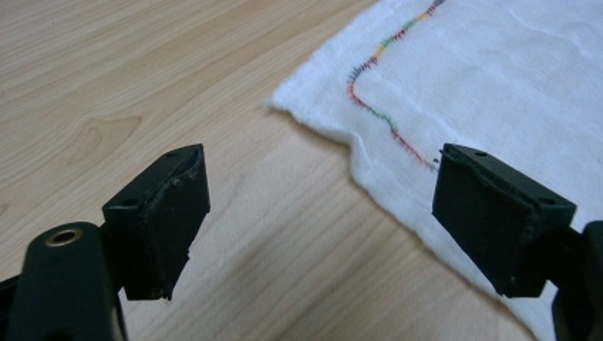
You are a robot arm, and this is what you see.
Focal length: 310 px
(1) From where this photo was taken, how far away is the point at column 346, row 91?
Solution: 16.1 centimetres.
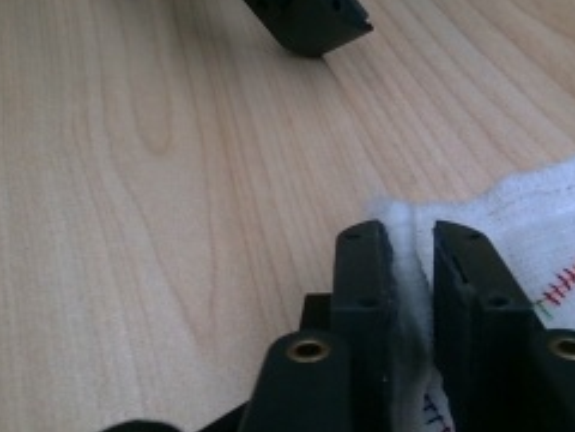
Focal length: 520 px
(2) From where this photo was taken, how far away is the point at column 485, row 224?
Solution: 10.0 centimetres.
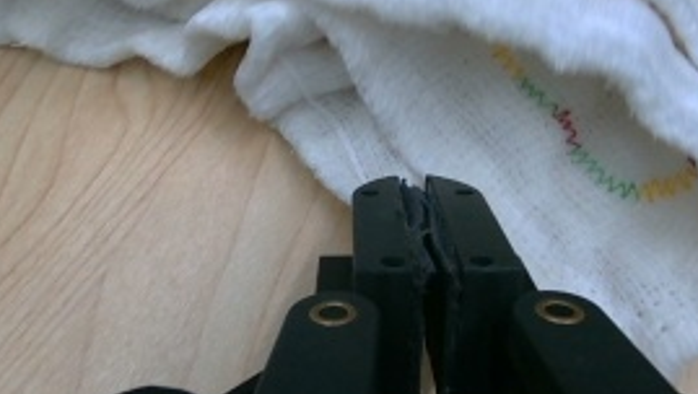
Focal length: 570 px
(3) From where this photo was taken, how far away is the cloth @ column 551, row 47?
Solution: 8.7 centimetres.
